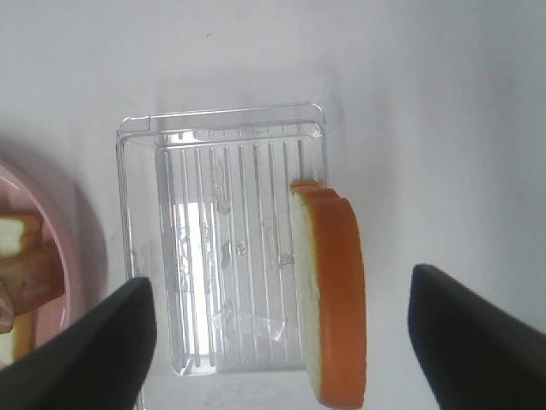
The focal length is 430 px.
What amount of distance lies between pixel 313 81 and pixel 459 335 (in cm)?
24.5

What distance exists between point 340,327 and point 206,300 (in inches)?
6.61

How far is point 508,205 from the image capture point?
1.006 feet

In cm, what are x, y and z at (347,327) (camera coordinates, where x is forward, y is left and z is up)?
(17.8, -3.0, -5.0)

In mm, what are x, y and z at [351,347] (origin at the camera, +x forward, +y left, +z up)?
(179, -32, -58)

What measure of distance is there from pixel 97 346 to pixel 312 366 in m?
0.150

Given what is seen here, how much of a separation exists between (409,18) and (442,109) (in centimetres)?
6.8

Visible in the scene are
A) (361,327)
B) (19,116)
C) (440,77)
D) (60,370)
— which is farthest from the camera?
(19,116)

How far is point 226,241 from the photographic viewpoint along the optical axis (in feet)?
1.053

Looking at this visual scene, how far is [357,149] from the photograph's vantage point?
310 mm

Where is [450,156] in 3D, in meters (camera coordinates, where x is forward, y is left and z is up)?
(0.306, -0.126, 0.034)

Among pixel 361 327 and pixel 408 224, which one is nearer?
pixel 361 327

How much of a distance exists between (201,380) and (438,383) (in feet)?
0.856

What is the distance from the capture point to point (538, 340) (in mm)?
80

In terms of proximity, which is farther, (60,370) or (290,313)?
(290,313)

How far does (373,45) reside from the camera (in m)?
0.303

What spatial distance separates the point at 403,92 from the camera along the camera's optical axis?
0.999 feet

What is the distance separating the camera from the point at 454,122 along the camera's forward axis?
304 millimetres

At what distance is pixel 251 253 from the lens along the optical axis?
0.321 m

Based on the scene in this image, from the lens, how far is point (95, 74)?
31.6 cm

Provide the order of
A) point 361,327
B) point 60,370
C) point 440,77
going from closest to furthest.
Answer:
1. point 60,370
2. point 361,327
3. point 440,77

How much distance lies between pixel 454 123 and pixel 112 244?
0.872ft
